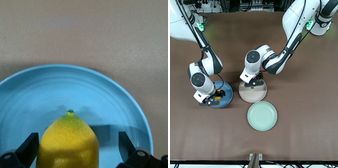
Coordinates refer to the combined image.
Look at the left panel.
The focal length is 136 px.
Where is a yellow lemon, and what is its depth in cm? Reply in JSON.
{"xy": [67, 143], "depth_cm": 10.9}
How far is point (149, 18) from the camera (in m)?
0.149
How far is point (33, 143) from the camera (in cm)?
13.4
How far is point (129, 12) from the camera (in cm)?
14.8
